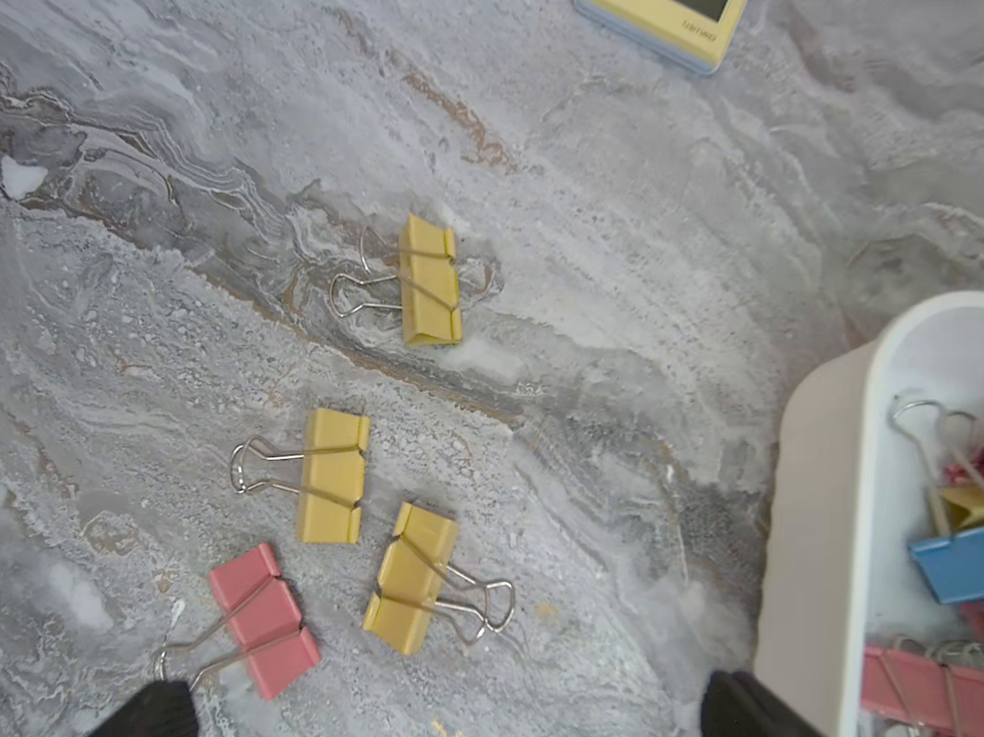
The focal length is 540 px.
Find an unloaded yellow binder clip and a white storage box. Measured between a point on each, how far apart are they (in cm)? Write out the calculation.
Unloaded yellow binder clip: pixel (329, 488), depth ~ 21.7 cm
White storage box: pixel (975, 350), depth ~ 21.6 cm
Gap across the image ~ 26.3 cm
Depth gap = 21.7 - 21.6 = 0.1 cm
Total distance = sqrt(gap across the image**2 + depth gap**2) = sqrt(26.3**2 + 0.1**2) = 26.3 cm
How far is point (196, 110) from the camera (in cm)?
25.6
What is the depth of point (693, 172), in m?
0.27
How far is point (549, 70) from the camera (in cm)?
27.1
